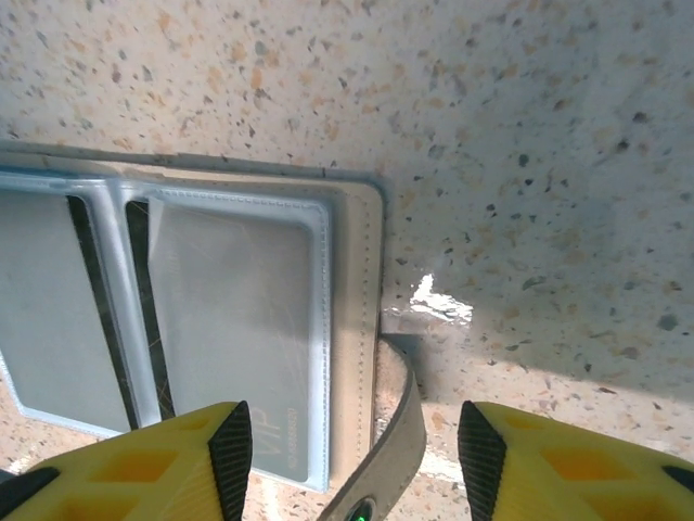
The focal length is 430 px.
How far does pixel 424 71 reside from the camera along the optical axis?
3.40 inches

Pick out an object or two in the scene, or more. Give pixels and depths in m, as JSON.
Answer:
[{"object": "grey card", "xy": [233, 335], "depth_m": 0.130}]

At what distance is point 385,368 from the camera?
11.8 cm

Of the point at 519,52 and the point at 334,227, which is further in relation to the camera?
the point at 334,227

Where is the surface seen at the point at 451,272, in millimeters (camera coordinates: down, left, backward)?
(2, -25, -101)

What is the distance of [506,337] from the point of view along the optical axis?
0.103 meters

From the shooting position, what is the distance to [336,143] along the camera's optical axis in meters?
0.098

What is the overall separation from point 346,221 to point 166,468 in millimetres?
64

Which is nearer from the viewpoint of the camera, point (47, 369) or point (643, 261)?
point (643, 261)

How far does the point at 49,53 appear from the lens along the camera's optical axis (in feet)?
0.368

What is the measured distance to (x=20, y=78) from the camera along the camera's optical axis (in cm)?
11.8

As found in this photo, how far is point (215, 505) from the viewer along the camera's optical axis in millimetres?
72

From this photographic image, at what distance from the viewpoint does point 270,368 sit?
130mm

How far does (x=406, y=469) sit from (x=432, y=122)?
0.081 metres

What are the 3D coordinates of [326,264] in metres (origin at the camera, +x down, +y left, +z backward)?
(0.000, 0.006, -0.111)

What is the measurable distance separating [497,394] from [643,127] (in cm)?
7.0

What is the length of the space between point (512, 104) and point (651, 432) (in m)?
0.085
